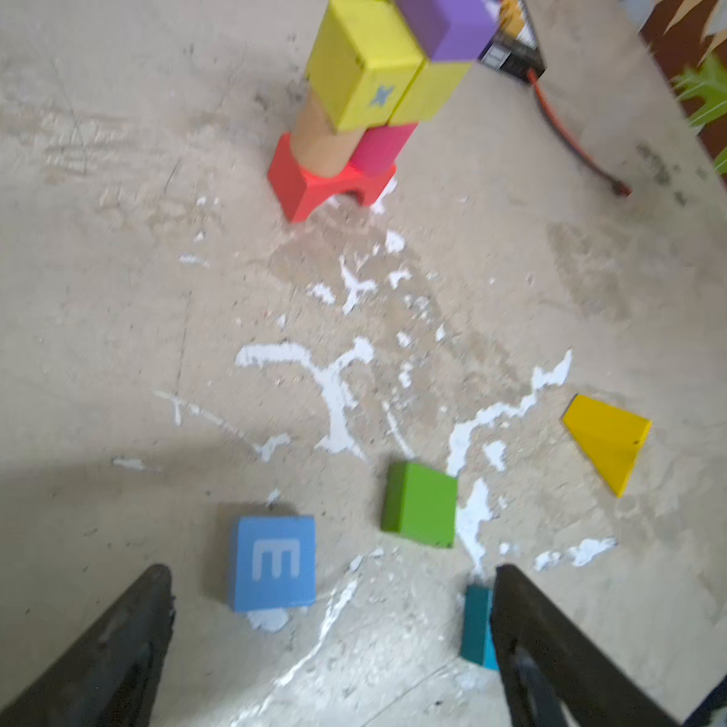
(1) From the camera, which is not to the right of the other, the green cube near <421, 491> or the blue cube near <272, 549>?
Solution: The blue cube
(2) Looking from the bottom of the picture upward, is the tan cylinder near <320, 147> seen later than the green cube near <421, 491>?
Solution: Yes
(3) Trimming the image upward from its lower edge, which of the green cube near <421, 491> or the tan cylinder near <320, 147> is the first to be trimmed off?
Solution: The green cube
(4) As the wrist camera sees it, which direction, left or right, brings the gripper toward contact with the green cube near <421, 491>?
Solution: Right
